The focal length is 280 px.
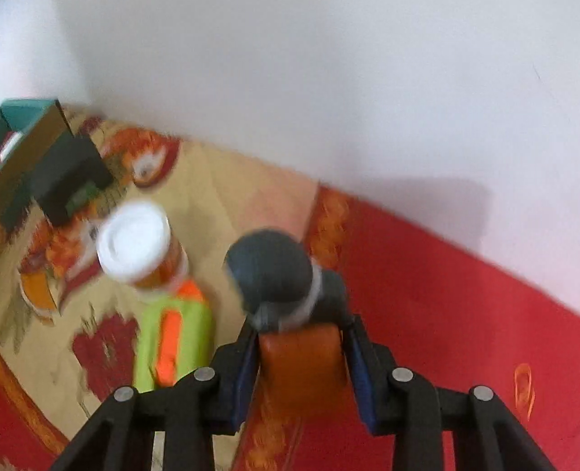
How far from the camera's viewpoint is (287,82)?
0.141 meters

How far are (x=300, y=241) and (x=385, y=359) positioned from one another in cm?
10.6

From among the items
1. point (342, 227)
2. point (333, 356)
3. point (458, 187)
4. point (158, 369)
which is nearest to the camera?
point (333, 356)

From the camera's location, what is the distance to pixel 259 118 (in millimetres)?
171

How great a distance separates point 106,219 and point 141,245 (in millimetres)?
76

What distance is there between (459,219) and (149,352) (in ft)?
0.720

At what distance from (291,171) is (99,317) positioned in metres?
0.171

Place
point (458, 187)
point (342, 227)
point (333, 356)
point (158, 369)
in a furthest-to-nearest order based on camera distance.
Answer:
point (342, 227)
point (458, 187)
point (158, 369)
point (333, 356)

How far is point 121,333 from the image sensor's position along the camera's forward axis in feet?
0.462

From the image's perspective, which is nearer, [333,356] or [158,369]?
[333,356]

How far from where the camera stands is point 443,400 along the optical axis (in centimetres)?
6.2

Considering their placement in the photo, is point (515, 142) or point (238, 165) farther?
point (238, 165)

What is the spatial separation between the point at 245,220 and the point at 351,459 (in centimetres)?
16.5

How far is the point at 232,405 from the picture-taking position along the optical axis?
6.6cm

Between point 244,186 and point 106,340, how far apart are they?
0.143 metres

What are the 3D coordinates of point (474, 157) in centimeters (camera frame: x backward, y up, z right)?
(-13.0, 4.8, 10.5)

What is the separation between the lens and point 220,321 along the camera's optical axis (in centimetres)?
15.1

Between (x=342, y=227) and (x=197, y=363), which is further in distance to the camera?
(x=342, y=227)

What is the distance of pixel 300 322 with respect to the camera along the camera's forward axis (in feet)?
0.319

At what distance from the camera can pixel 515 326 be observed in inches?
6.22

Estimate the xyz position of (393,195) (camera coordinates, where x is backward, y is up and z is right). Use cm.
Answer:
(-18.2, 2.8, 7.2)

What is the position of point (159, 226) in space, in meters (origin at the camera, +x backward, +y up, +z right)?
(-0.137, 0.006, -0.070)

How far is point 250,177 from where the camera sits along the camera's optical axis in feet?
0.653
